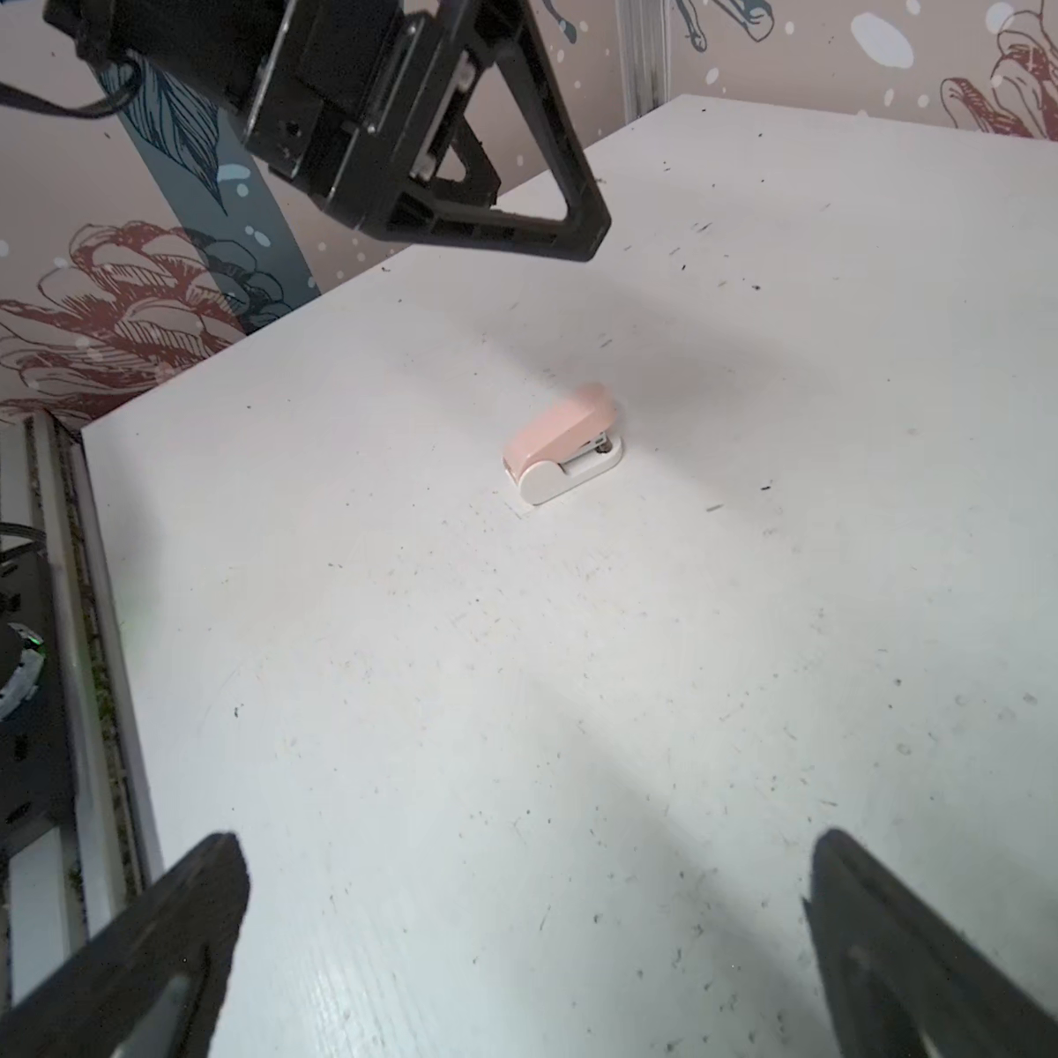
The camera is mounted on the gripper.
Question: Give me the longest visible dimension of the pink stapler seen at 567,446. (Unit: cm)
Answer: It measures roughly 6.3 cm.

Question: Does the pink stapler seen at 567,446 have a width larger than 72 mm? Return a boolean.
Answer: false

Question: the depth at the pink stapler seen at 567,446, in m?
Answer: Estimated at 0.314 m.

